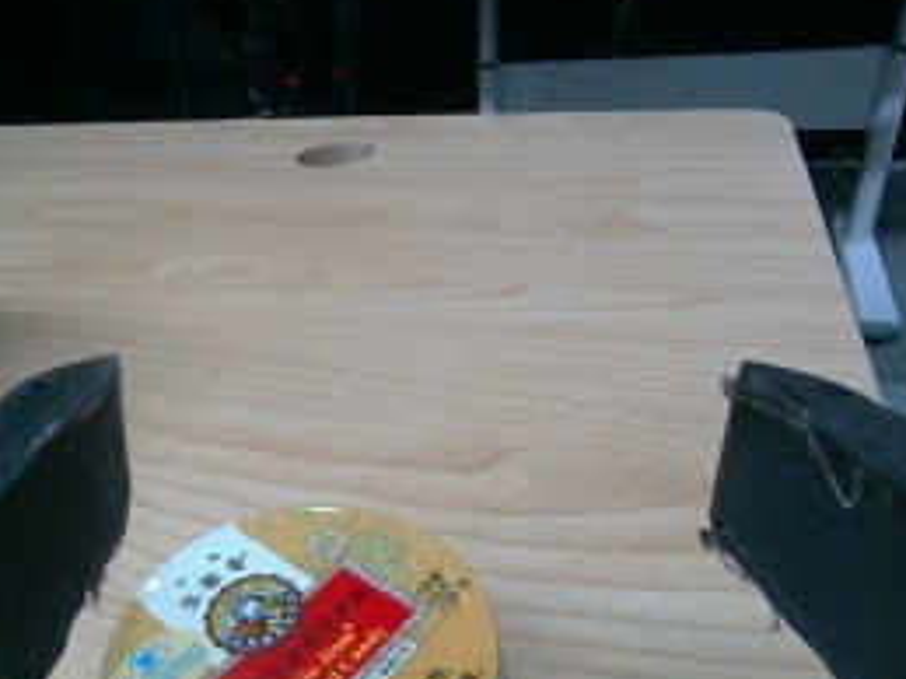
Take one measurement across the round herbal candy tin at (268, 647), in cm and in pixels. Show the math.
True size ~ 6.9 cm
Opposite edges: (110, 647), (498, 647)
Size in the image = 498 - 110 = 388 px
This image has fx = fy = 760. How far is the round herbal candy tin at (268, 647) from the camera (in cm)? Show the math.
Depth = focal length * true size / size in the image = 760 * 6.9 / 388 = 13.5 cm
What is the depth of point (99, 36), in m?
2.043
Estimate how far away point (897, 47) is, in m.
1.330
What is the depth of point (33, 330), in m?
0.308
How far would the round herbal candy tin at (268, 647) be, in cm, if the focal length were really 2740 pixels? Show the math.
Depth = focal length * true size / size in the image = 2740 * 6.9 / 388 = 48.7 cm
